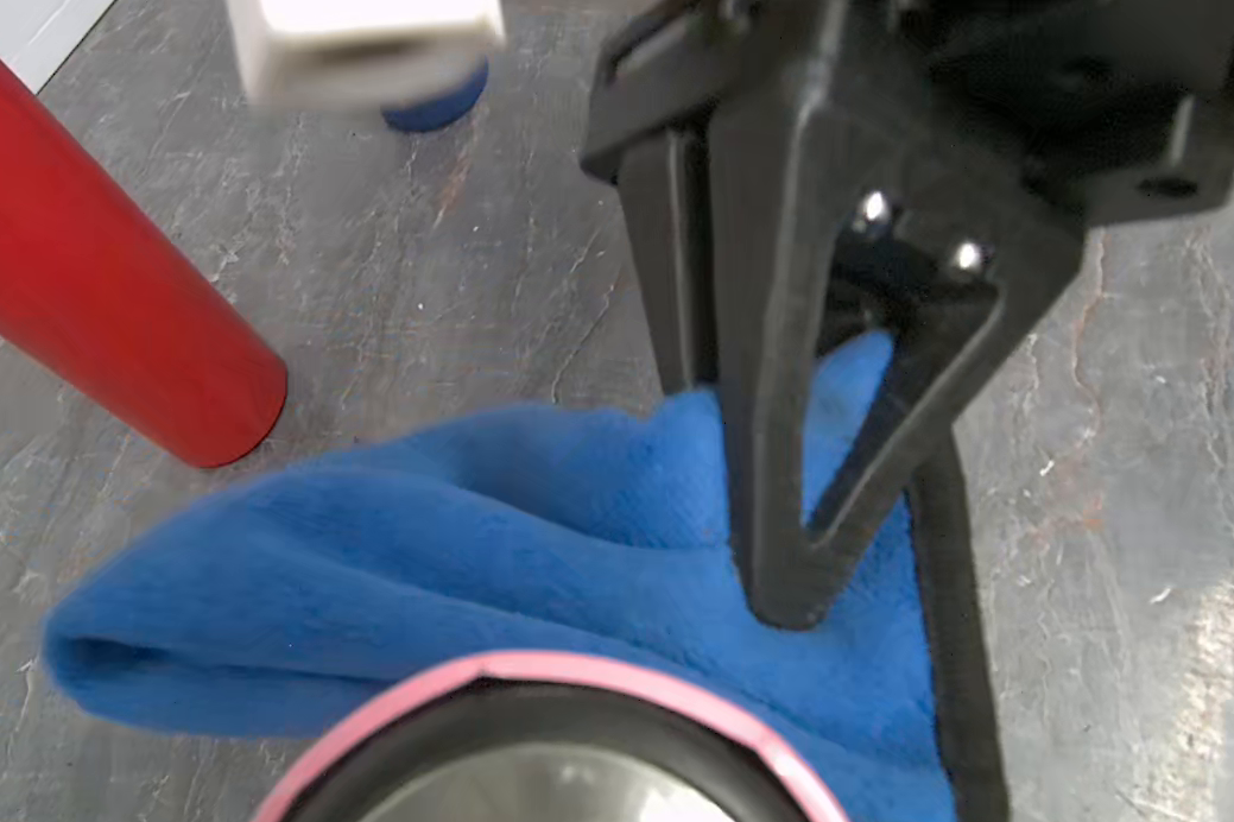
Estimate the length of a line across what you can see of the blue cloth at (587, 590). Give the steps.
True size ≈ 12.3 cm
Edges: (188, 509), (930, 661)
Size in the image = √((930 - 188)² + (661 - 509)²) = 757 px
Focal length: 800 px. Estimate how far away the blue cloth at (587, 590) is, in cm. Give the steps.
Depth = focal length × true size / size in the image = 800 × 12.3 / 757 = 13.0 cm
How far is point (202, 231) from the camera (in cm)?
43.8
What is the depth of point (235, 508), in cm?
12.9
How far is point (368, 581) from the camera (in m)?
0.121
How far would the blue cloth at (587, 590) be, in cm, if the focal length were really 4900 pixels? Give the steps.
Depth = focal length × true size / size in the image = 4900 × 12.3 / 757 = 79.6 cm
